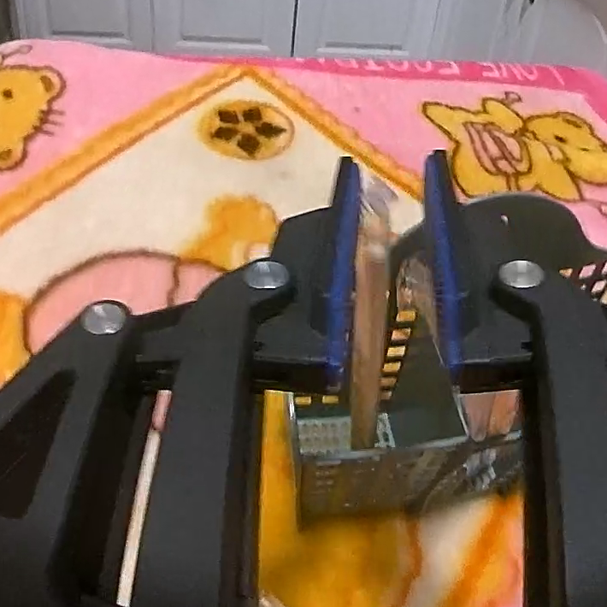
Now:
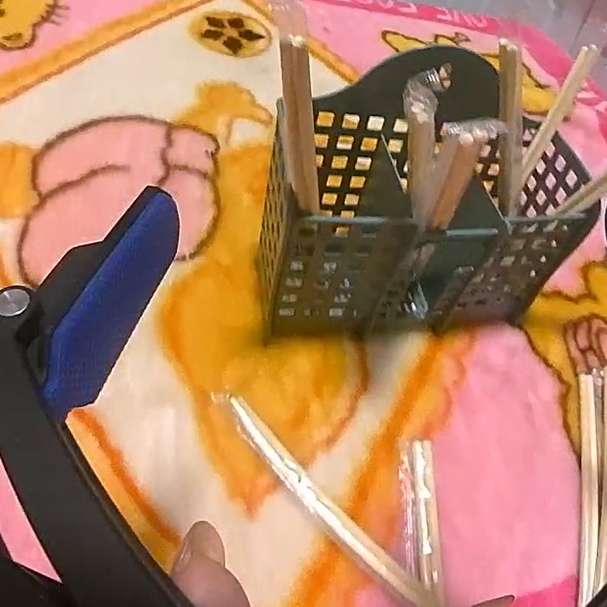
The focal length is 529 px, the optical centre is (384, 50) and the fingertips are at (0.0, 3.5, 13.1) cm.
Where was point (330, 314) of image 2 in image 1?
[372, 501]
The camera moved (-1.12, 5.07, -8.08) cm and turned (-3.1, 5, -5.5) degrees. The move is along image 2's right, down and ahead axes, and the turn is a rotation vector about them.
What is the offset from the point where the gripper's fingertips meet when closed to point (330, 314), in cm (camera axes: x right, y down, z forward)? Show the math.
In image 1: (372, 501)
Lens distortion: too large to triangulate
Depth ≈ 26.8 cm
Right of the camera ≈ -3.0 cm
Down from the camera ≈ 14.7 cm
From the fingertips = (right, down, depth) - fingertips = (-3.0, 14.7, 26.8) - (0.0, 3.5, 13.1) = (-3.0, 11.2, 13.7) cm
Would the fingertips close on that exact spot? no
